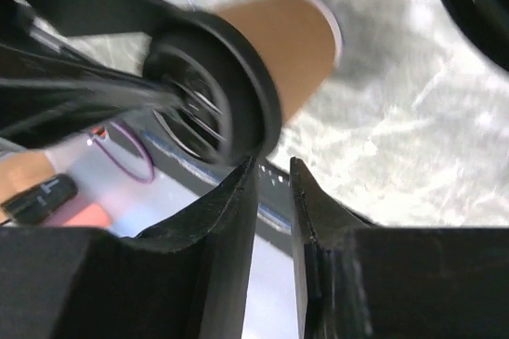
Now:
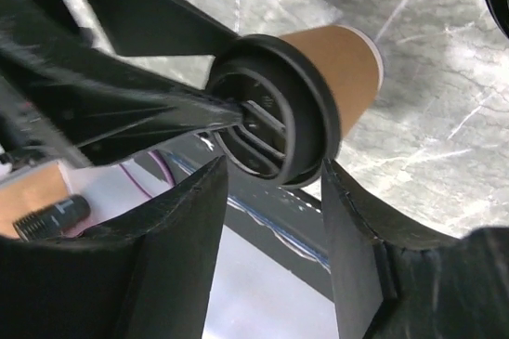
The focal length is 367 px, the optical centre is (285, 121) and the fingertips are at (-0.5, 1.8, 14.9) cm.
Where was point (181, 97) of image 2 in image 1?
[99, 82]
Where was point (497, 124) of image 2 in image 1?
[460, 90]
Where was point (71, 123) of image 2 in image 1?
out of view
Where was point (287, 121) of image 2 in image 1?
[220, 104]
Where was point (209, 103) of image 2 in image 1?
[134, 86]
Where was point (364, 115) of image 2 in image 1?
[324, 85]
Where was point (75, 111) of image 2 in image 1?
out of view
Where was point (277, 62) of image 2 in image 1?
[210, 40]
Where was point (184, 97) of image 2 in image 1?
[102, 82]
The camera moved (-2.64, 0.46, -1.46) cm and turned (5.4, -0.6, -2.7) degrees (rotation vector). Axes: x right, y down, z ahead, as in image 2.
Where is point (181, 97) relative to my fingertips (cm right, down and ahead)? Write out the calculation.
In image 1: (99, 82)
Lens distortion: small
With the camera's turn undone = (99, 82) rotated by (-5.4, 0.6, 2.7) degrees = (106, 108)
Shift in x = 106 - 181 = -75 px
Pixels from centre = 106 - 285 = -179 px
Depth = (focal length × move right - pixels from centre × move ahead) / shift = (367 × (-2.64) - (-179) × (-1.46)) / (-75) = (-968.88 - 261.34) / (-75) = -1230.22 / (-75) = 16.4 cm
Right of the camera = (x - centre x) × depth / focal length = (181 - 285) × 16.4 / 367 = -4.6 cm
Down from the camera = (y - centre y) × depth / focal length = (97 - 121) × 16.4 / 367 = -1.1 cm
Offset = (right, down, depth) - fingertips = (-4.6, -1.1, 16.4) - (-0.5, 1.8, 14.9) = (-4.1, -2.9, 1.5) cm
Between the fingers? no
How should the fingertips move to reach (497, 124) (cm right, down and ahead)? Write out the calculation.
In image 1: (460, 90)
Lens distortion: small
With the camera's turn undone = (460, 90) rotated by (-5.4, 0.6, 2.7) degrees = (465, 133)
Shift in x = 465 - 497 = -32 px
Pixels from centre = 465 - 285 = 180 px
Depth = (focal length × move right - pixels from centre × move ahead) / shift = (367 × (-2.64) - 180 × (-1.46)) / (-32) = (-968.88 - (-262.8)) / (-32) = -706.08 / (-32) = 22.1 cm
Right of the camera = (x - centre x) × depth / focal length = (497 - 285) × 22.1 / 367 = 12.8 cm
Down from the camera = (y - centre y) × depth / focal length = (124 - 121) × 22.1 / 367 = 0.2 cm
Offset = (right, down, depth) - fingertips = (12.8, 0.2, 22.1) - (-0.5, 1.8, 14.9) = (13.3, -1.6, 7.2) cm
Between the fingers? no
